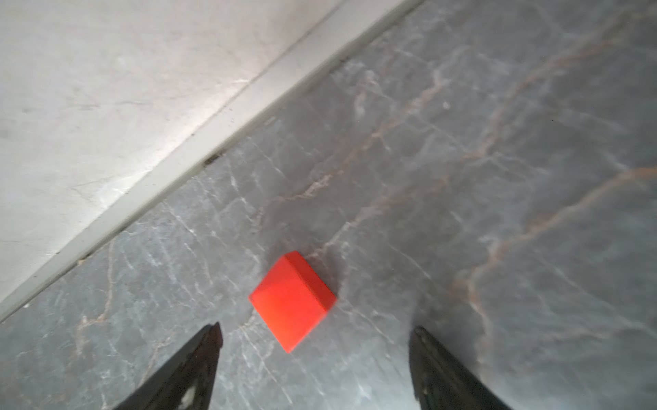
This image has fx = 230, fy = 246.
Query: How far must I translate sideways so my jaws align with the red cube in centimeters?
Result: Left 1 centimetre.
